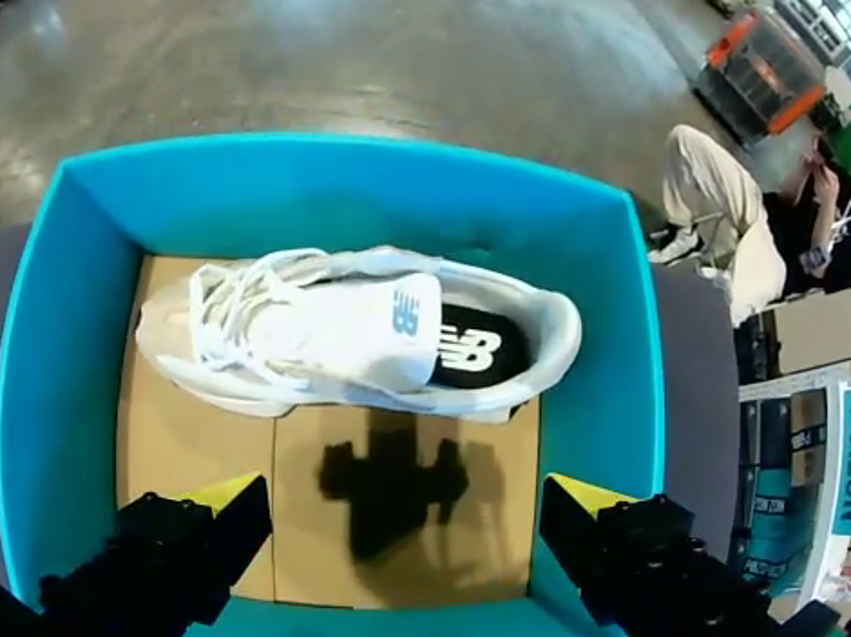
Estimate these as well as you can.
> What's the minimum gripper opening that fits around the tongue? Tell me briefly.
0.053 meters wide.
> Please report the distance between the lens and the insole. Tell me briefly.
Looks like 0.256 meters.
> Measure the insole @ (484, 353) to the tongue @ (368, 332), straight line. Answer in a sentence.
I get 0.096 meters.
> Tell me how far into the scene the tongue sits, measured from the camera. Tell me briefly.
0.194 meters or so.
